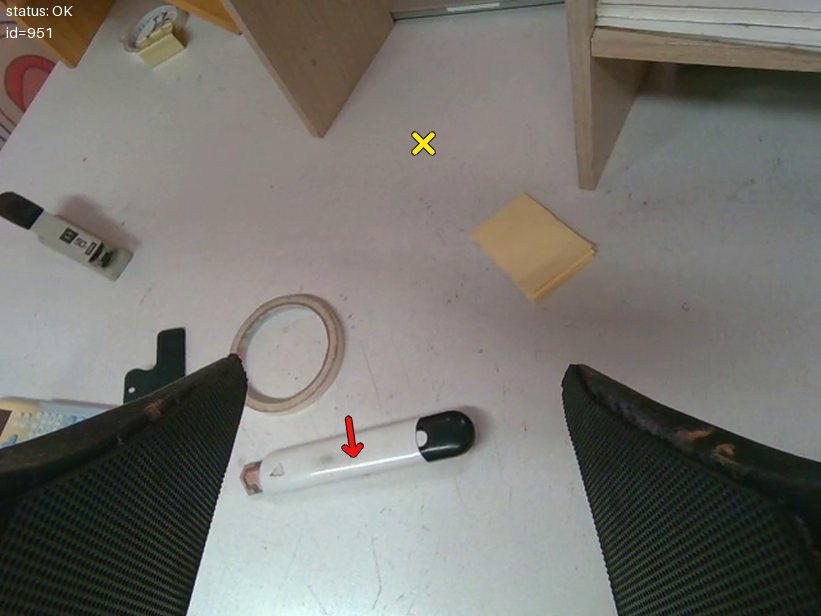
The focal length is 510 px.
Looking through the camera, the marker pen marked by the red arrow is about 32 centimetres away.
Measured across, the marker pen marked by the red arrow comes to 3 centimetres.
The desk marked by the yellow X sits 43 centimetres from the camera.
